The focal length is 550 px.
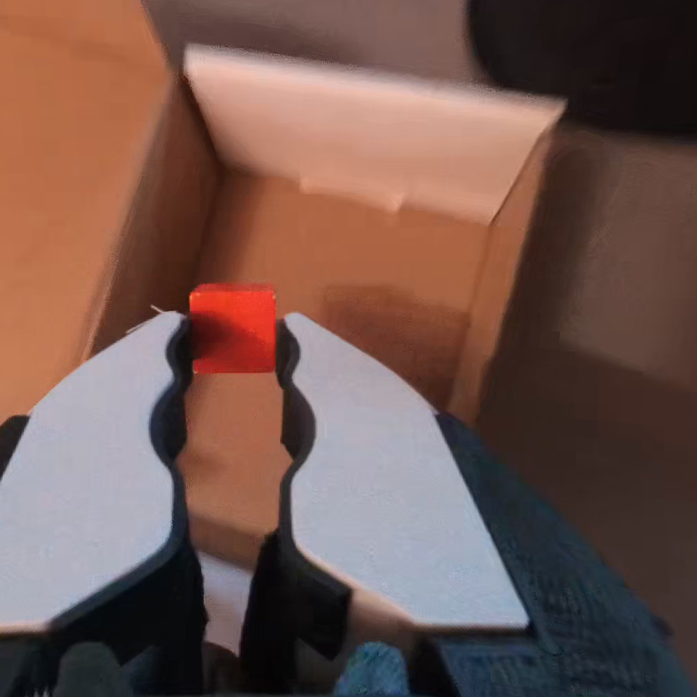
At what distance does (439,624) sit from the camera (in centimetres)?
6.5

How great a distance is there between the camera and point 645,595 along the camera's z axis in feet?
0.645

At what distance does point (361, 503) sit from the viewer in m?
0.079

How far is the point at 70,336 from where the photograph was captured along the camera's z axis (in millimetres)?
144

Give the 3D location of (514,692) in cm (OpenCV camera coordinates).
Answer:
(1.6, 3.5, 6.0)

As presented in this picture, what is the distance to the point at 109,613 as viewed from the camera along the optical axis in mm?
60

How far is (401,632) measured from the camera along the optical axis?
2.54 inches

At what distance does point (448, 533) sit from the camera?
0.252ft

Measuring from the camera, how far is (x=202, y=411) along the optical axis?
0.640ft

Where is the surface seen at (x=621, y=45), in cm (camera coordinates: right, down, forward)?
(8.5, -9.8, 20.6)

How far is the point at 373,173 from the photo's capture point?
0.195 metres
